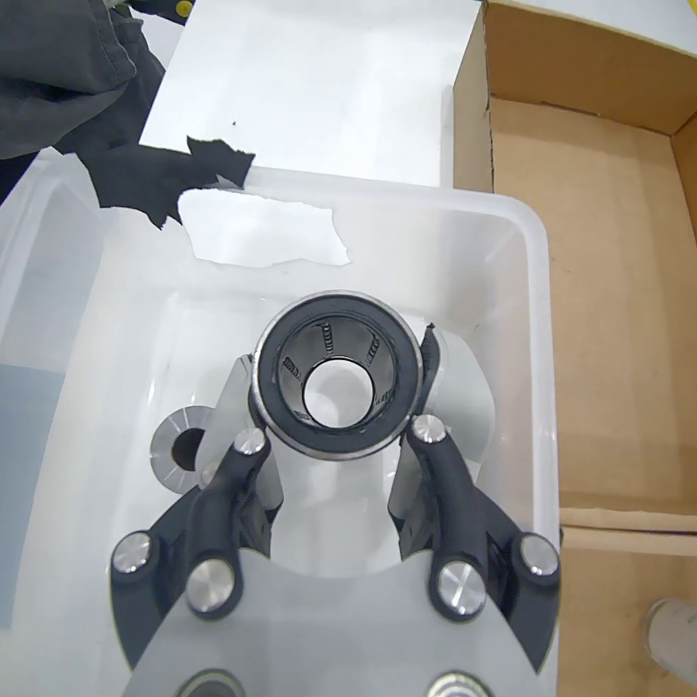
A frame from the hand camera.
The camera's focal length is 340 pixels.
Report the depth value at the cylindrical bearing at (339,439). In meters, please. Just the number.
0.097

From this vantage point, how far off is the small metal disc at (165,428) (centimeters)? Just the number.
14.6

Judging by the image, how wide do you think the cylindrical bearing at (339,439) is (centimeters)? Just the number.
5.1

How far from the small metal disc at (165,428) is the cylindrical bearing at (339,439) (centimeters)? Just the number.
9.3

